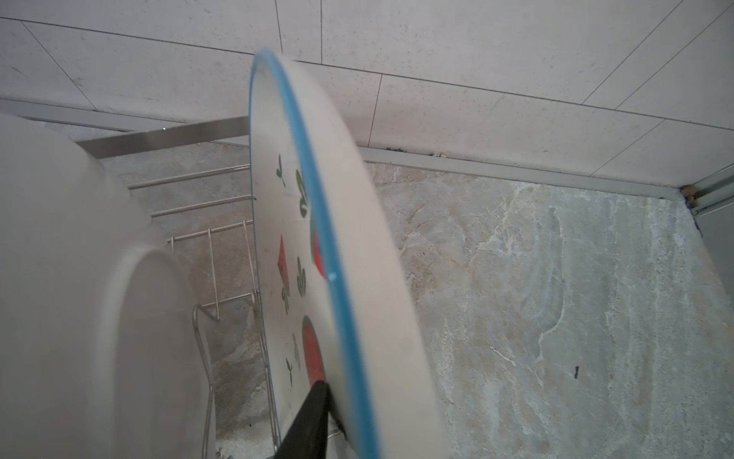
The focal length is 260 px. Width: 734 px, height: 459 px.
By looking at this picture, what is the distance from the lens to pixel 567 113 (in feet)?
0.918

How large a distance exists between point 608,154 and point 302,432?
44.8cm

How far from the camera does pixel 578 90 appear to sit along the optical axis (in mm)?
258

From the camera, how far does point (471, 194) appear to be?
301mm

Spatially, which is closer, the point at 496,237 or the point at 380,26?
the point at 380,26

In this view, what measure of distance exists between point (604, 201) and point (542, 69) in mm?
184

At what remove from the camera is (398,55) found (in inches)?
9.47

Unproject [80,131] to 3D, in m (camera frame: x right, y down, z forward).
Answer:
(-0.294, -0.118, 0.278)

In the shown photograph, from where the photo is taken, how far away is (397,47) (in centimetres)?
23.4

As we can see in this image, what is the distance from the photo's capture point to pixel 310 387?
11.2 centimetres

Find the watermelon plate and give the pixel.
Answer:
[357, 257]

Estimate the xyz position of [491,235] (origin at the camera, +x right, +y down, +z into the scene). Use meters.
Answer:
(0.152, -0.011, 0.283)

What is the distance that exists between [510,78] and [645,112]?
15.7 centimetres

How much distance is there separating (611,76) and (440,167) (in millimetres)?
166

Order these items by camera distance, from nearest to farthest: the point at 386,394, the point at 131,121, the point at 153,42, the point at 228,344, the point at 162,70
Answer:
the point at 386,394 < the point at 228,344 < the point at 153,42 < the point at 162,70 < the point at 131,121

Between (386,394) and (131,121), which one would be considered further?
(131,121)

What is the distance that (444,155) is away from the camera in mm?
338

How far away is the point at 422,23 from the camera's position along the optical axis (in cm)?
21.7
